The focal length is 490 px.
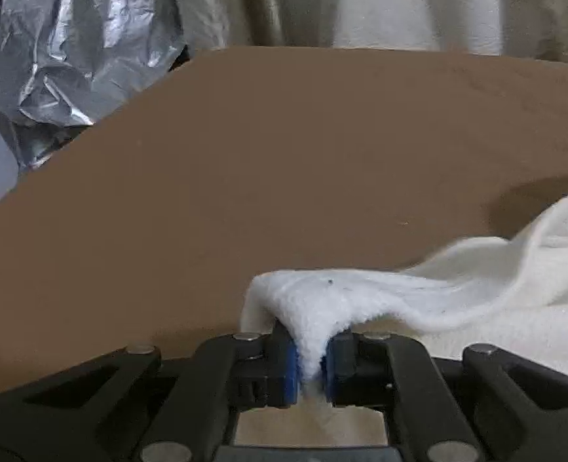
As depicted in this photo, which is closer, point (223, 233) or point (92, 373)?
point (92, 373)

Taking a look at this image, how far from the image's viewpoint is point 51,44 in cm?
72.1

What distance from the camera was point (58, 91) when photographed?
0.768m

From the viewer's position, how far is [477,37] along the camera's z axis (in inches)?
26.90

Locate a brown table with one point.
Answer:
(301,162)

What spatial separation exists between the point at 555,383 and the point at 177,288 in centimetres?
21.6

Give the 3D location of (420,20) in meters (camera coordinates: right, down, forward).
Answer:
(0.221, -0.346, 0.724)

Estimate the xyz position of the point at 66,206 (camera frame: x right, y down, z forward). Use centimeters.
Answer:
(-16.2, -1.8, 33.6)

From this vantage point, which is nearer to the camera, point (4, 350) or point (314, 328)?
point (314, 328)

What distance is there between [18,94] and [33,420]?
2.648 feet

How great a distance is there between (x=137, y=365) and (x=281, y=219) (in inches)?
8.35

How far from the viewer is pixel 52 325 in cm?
24.9

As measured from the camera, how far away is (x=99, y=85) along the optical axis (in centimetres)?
82.6

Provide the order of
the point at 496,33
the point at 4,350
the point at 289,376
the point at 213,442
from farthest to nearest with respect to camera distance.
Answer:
the point at 496,33 > the point at 4,350 > the point at 289,376 > the point at 213,442

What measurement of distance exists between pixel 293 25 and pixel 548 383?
3.396 ft

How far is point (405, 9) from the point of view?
2.370ft

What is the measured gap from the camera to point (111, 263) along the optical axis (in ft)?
0.934

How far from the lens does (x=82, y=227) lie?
31.5 cm
